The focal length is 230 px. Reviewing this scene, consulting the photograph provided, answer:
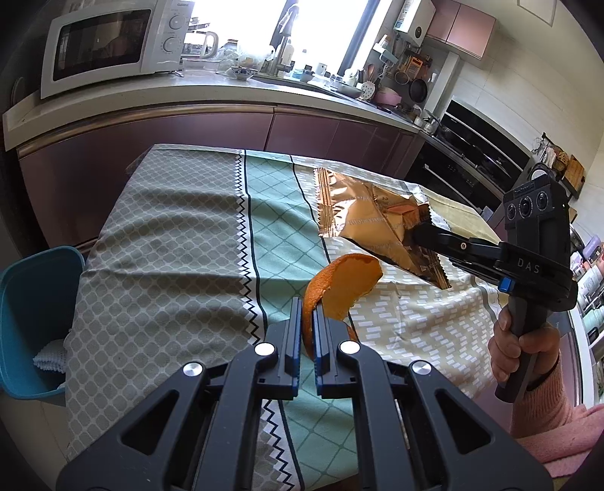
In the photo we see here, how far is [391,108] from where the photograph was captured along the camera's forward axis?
1.612 m

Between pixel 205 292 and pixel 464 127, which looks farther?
pixel 464 127

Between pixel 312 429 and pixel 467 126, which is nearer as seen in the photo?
pixel 312 429

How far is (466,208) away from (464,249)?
2.158 feet

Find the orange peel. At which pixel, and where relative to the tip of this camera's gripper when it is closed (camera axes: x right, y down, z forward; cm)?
(340,285), offset (2.0, -1.1, -0.2)

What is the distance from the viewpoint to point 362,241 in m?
0.140

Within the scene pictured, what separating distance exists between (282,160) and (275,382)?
0.370 m

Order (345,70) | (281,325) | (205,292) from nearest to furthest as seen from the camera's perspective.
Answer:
1. (281,325)
2. (205,292)
3. (345,70)

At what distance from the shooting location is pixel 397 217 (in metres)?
0.164

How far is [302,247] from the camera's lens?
0.255 metres

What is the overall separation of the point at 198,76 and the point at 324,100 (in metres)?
0.437

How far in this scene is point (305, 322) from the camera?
0.352 ft

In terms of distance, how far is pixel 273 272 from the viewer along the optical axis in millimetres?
212

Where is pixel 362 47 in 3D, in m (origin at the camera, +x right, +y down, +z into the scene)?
(0.459, -1.553, 1.306)

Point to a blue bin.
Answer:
(34, 302)

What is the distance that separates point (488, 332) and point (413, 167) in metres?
1.656

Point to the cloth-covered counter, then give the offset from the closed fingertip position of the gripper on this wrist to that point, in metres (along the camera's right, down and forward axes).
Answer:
(170,246), offset (-0.128, -0.033, 0.065)

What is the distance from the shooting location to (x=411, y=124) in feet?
5.341

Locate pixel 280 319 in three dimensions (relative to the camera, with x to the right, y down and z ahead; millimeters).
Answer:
(-19, 59, 176)

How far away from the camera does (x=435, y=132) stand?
5.248 feet
